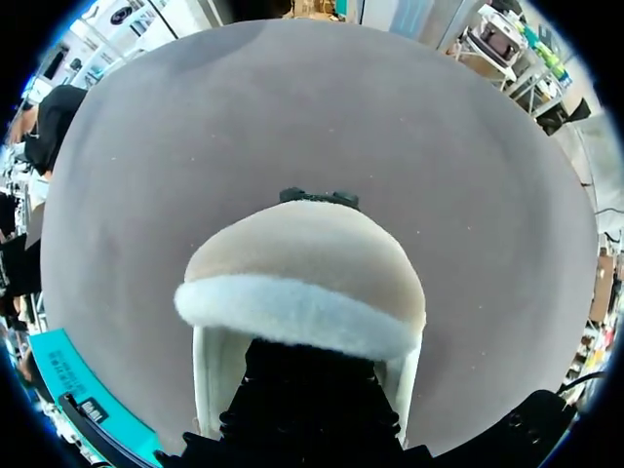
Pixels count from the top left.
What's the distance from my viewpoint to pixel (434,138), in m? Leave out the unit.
0.139

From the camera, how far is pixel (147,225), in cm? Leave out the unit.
14.9

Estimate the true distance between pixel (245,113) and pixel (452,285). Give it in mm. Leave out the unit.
223

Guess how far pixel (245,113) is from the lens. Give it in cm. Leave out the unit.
14.9

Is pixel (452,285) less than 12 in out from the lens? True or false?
true

